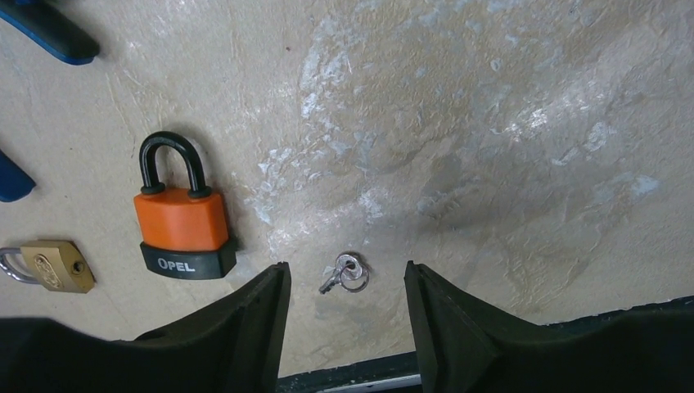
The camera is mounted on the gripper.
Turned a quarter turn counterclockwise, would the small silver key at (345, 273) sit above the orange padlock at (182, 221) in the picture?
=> Yes
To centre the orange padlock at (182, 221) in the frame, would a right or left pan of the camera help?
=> Left
